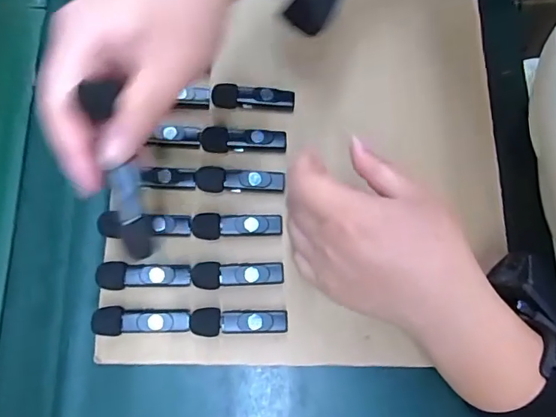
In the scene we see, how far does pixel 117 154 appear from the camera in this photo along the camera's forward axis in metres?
0.221

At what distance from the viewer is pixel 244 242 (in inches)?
13.34

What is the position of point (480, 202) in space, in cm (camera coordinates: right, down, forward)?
(15.6, -0.5, 35.5)

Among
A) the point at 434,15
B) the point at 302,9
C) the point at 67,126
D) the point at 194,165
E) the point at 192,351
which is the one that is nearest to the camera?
the point at 67,126

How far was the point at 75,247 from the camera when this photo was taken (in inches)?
13.44

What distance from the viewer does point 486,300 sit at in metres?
0.253

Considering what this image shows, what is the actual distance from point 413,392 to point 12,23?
44.8 cm

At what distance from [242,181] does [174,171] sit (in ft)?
0.169

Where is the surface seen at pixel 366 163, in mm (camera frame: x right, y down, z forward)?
(55, -28, 286)

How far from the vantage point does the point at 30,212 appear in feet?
1.167

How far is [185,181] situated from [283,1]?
0.468 ft

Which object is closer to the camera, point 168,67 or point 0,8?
point 168,67

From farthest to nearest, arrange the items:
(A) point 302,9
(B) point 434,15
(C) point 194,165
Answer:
1. (B) point 434,15
2. (C) point 194,165
3. (A) point 302,9

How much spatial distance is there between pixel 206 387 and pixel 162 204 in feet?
0.441

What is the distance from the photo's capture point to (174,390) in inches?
12.48

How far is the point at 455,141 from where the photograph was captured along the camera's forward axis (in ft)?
1.239

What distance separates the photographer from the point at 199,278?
0.326 metres

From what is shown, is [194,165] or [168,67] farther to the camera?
[194,165]

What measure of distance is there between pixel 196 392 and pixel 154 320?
0.191 ft

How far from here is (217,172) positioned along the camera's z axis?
0.348 metres

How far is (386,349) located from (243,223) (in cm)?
13.5

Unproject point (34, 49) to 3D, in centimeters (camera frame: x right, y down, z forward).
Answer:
(-21.0, -13.7, 39.8)

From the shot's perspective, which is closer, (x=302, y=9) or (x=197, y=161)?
(x=302, y=9)
